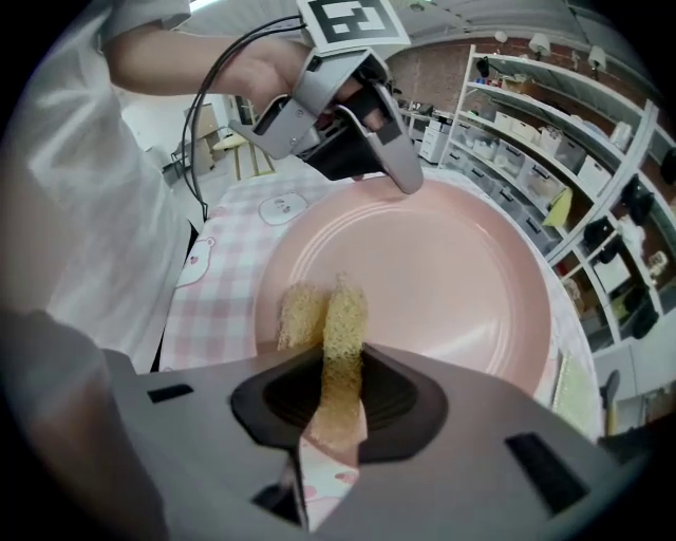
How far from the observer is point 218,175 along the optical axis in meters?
1.966

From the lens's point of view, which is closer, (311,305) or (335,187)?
(311,305)

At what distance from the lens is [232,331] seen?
0.126 metres

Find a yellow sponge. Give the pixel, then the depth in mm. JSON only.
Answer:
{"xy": [344, 316], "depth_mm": 93}

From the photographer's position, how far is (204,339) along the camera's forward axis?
0.117 m

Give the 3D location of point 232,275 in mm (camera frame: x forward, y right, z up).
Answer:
(159, -128, -11)

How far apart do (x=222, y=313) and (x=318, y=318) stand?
0.358 feet

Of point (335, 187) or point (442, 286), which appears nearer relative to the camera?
point (442, 286)

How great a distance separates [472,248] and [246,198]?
1.134 feet

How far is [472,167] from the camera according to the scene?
1423 millimetres

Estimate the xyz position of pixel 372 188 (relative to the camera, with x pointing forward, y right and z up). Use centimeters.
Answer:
(15.4, 2.9, 8.0)

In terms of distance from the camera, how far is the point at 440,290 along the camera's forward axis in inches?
5.59

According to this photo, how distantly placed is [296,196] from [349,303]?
219 mm

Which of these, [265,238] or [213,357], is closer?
[213,357]

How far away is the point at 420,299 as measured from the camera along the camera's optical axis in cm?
14.0

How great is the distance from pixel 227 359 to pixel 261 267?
100 millimetres

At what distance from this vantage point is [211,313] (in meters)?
0.132

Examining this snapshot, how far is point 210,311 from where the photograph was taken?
13.3 cm
